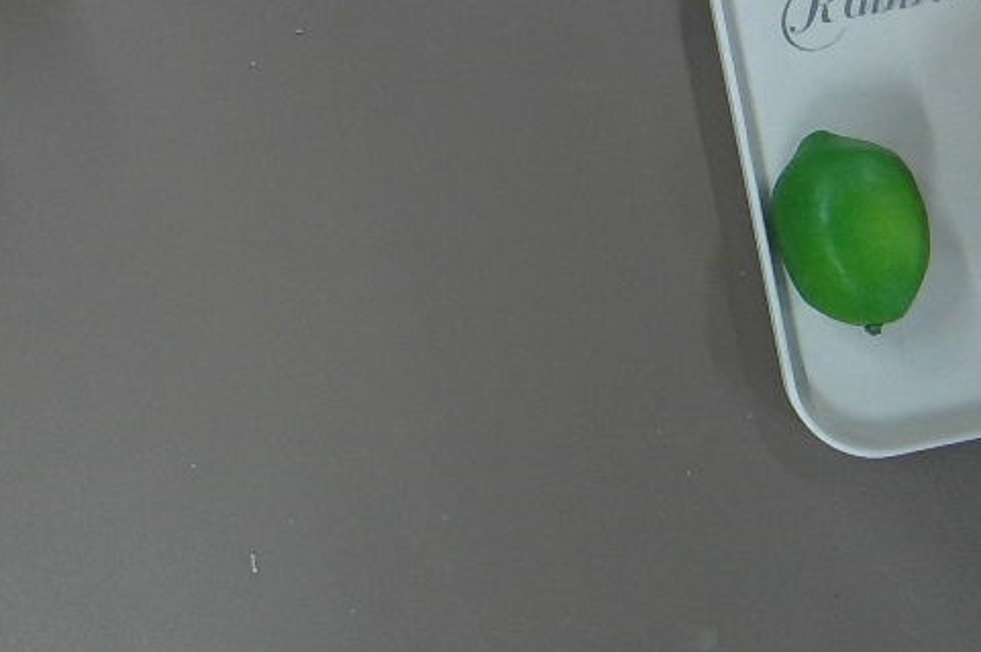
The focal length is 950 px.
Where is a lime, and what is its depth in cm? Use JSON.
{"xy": [851, 229], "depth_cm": 32.5}
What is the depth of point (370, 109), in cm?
37.0
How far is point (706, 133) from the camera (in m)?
0.37
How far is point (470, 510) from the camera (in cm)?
37.2
